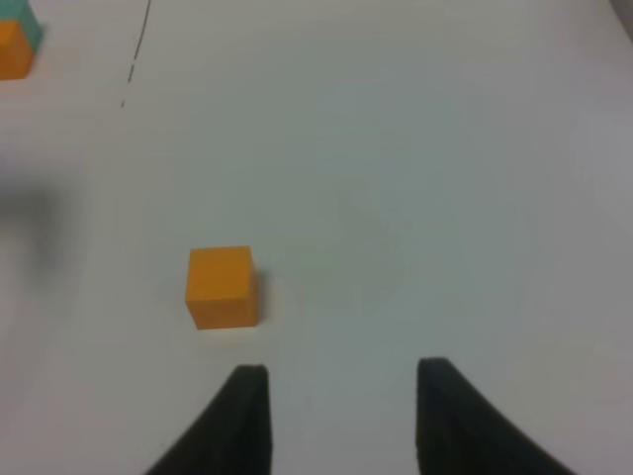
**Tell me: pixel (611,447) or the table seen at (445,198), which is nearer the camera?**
Pixel (611,447) is closer to the camera.

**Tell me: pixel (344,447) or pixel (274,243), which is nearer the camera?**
Pixel (344,447) is closer to the camera.

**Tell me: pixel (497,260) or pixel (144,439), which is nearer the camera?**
Pixel (144,439) is closer to the camera.

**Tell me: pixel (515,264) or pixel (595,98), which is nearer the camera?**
Pixel (515,264) is closer to the camera.

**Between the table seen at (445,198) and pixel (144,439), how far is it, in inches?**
10.8 in or so.

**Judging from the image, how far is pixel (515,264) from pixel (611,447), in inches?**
It comes to 5.2 in.

